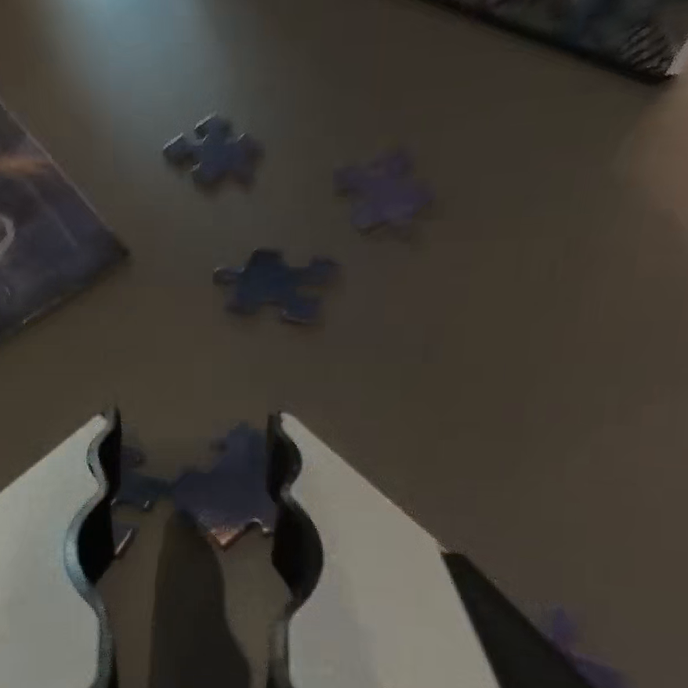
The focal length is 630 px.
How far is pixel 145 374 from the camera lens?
7.77 inches

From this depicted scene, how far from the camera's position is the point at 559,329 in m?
0.203

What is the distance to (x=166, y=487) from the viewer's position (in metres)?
0.172

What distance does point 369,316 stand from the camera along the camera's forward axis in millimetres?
208

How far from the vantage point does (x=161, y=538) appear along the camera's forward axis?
16.3 centimetres

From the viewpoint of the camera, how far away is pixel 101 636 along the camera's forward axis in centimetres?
6.7

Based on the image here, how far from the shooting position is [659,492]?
0.171 m

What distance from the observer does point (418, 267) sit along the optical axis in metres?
0.220

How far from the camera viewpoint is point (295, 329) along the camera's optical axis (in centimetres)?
20.7

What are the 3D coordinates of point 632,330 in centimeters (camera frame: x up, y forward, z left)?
(0.0, 20.1, -7.5)
